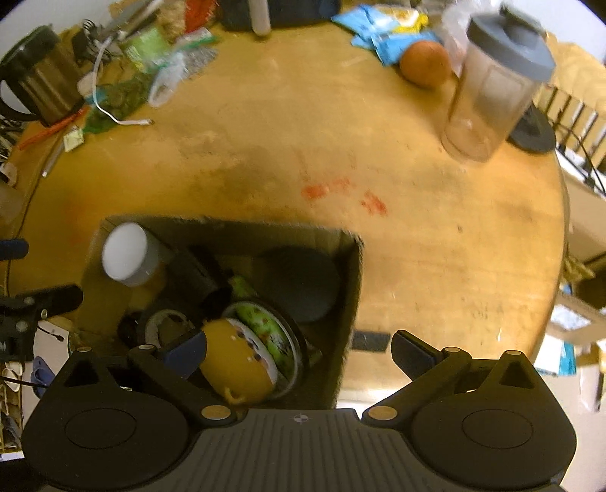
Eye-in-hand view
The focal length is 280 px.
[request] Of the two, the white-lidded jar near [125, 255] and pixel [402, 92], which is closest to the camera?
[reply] The white-lidded jar near [125, 255]
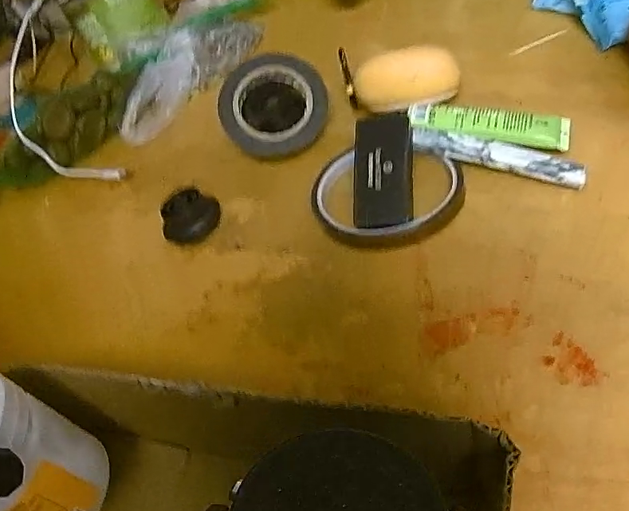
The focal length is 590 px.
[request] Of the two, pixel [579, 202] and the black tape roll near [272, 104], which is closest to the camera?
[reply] Pixel [579, 202]
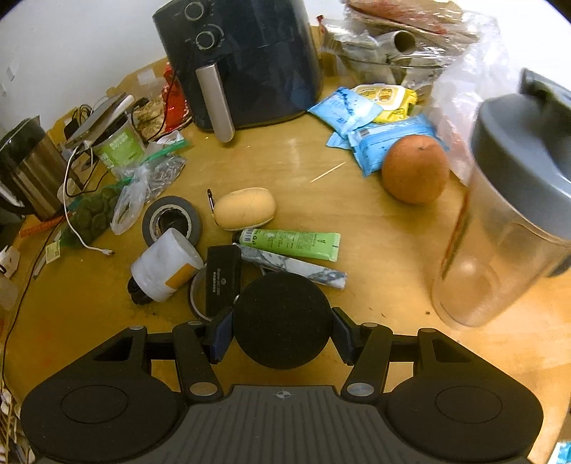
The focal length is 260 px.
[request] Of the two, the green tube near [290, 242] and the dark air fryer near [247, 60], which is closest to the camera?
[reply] The green tube
